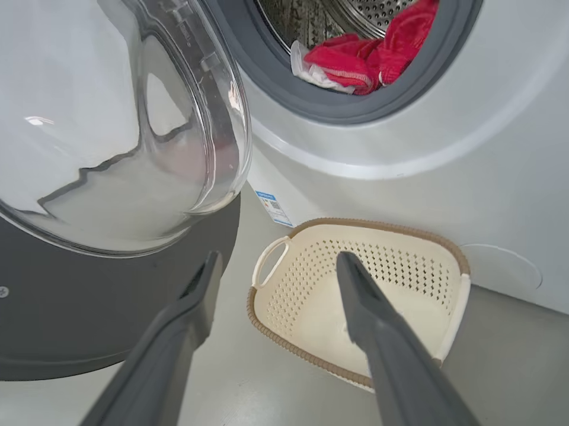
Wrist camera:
spatial distance the surface at 21,316 to the surface at 558,237	0.516 metres
Euclidean distance the surface at 546,376 to the surface at 275,358	0.387 metres
the surface at 546,376 depth (from camera)	0.344 metres
the surface at 357,407 observed depth	0.407 metres
the surface at 558,237 depth estimate	0.333 metres
depth gap the surface at 511,77 vs the surface at 21,316	0.087 metres
